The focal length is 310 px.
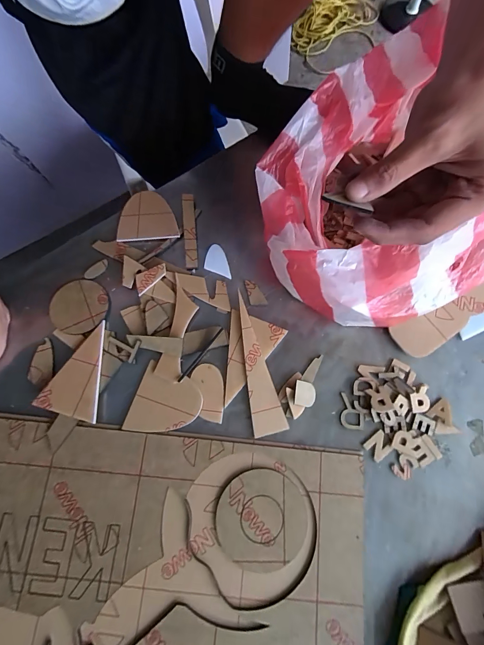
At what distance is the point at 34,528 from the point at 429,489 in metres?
0.427

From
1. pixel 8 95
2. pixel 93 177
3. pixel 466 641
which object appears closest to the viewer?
pixel 466 641

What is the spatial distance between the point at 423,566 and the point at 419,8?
2.358m

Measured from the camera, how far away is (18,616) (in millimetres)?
322

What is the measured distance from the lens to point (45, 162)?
3.442 feet

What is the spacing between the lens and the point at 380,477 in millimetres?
354

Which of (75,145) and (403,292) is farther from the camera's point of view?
(75,145)

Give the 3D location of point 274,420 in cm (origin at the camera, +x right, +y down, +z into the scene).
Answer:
(3.8, 11.3, 36.3)

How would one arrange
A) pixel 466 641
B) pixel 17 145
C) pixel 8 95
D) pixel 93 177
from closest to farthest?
pixel 466 641, pixel 8 95, pixel 17 145, pixel 93 177

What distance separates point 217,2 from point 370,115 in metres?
0.730

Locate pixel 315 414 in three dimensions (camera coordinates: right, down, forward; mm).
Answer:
(87, 108, 367)

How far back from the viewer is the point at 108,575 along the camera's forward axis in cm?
32.7

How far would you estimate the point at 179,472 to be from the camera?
0.350 meters

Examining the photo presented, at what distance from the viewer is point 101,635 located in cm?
31.8

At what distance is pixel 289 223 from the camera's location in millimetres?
334

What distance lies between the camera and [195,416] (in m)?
0.363

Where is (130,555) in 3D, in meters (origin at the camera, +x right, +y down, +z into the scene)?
(-0.114, 0.240, 0.331)

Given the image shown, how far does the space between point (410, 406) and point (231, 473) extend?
0.723 feet

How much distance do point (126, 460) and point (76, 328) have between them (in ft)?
0.556

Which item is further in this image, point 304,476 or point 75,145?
point 75,145

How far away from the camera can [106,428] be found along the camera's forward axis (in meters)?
0.361

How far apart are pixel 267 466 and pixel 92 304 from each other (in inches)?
11.37

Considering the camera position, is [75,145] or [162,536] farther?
[75,145]
